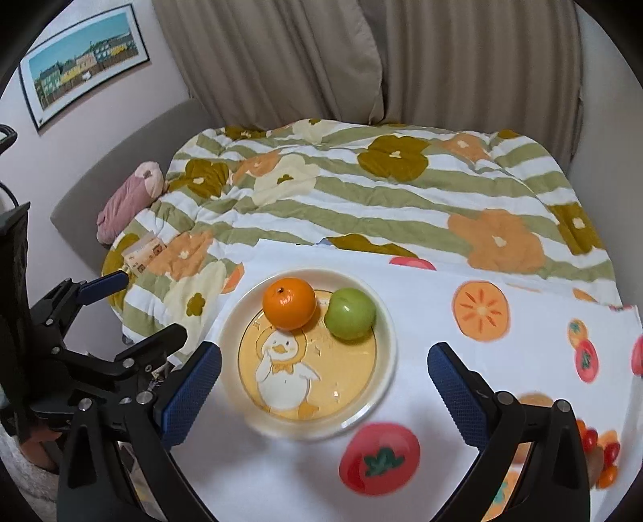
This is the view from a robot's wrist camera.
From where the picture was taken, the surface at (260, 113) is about 1.194 meters away.
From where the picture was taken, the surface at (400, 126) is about 0.957 meters away.
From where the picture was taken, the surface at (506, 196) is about 0.553 meters away.
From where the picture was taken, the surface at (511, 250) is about 0.478 meters away.
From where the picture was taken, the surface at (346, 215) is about 0.692 meters away.
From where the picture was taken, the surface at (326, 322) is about 0.252 meters away.
